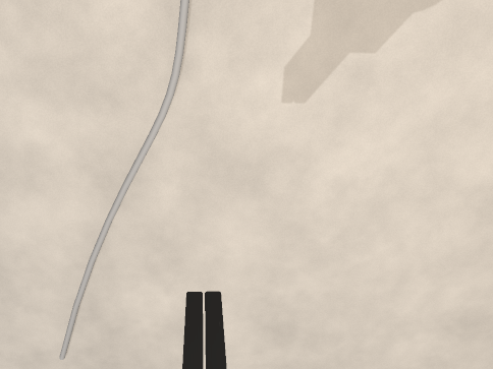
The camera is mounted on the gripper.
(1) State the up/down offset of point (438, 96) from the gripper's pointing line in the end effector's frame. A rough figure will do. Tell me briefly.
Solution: Jog 71 mm up.
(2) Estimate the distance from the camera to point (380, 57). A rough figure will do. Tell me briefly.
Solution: Estimated at 197 mm.
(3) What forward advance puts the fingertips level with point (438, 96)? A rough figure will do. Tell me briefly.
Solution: Point (438, 96): 100 mm.
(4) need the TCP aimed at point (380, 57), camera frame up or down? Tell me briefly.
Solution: Go up.
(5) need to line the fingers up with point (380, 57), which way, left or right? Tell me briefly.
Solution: Hmm, right.
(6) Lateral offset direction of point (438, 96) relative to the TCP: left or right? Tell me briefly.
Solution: Point (438, 96)? right.
